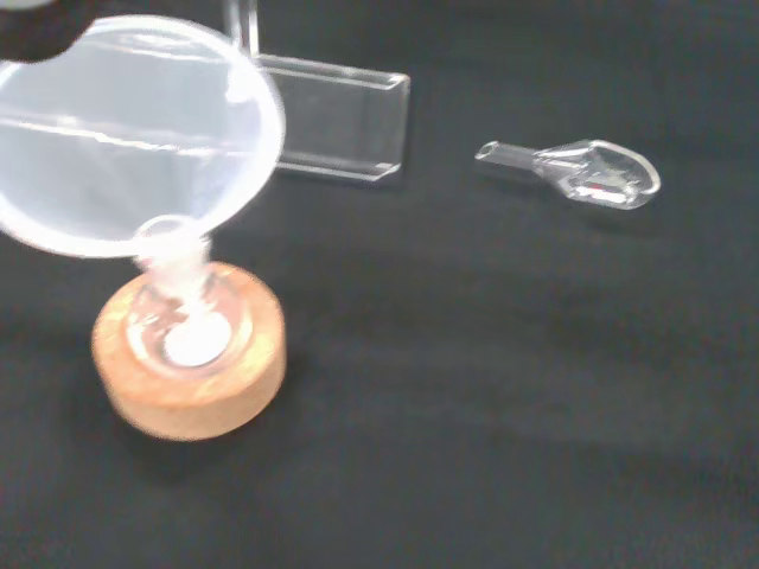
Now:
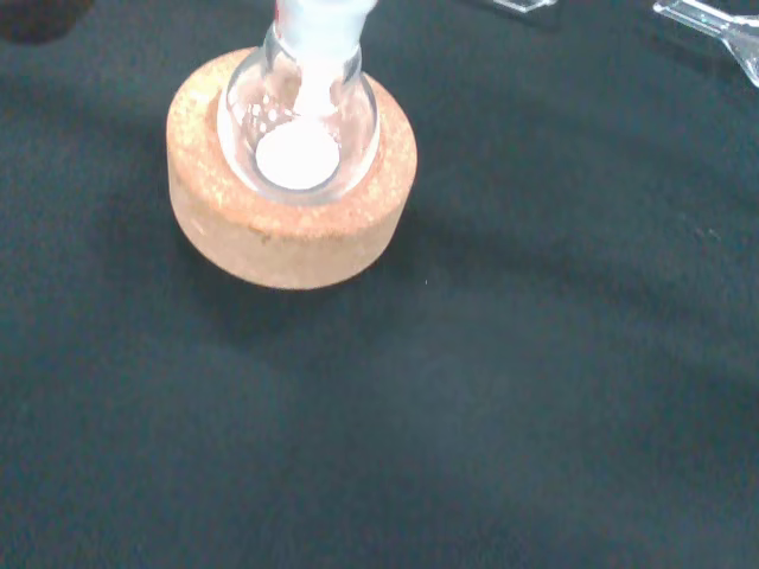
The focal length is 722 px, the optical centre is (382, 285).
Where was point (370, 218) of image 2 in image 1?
[249, 379]
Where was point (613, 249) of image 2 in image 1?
[455, 356]
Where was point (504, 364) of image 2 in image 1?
[373, 464]
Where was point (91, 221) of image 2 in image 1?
[53, 416]
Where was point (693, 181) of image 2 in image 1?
[517, 289]
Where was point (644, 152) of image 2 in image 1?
[476, 273]
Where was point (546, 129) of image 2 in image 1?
[397, 271]
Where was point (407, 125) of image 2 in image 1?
[273, 301]
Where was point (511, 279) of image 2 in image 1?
[375, 396]
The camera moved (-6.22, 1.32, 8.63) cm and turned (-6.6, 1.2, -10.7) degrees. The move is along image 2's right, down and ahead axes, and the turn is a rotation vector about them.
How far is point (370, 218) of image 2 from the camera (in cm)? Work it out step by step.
In image 1: (249, 379)
Lens distortion: small
Without the rotation = (249, 379) rotated by (6.6, -1.2, 10.7) degrees = (227, 268)
Shift in x = 227 − 370 = -143 px
Pixels from centre = 227 − 382 = -155 px
Depth = (focal length × move right − pixels from centre × move ahead) ÷ shift = (722 × (-6.22) − (-155) × 8.63) ÷ (-143) = (-4490.84 − (-1337.65)) ÷ (-143) = -3153.19 ÷ (-143) = 22.1 cm
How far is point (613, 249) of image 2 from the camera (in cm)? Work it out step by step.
In image 1: (455, 356)
Lens distortion: small
Without the rotation = (455, 356) rotated by (6.6, -1.2, 10.7) degrees = (433, 284)
Shift in x = 433 − 613 = -180 px
Pixels from centre = 433 − 382 = 51 px
Depth = (focal length × move right − pixels from centre × move ahead) ÷ shift = (722 × (-6.22) − 51 × 8.63) ÷ (-180) = (-4490.84 − 440.13) ÷ (-180) = -4930.97 ÷ (-180) = 27.4 cm
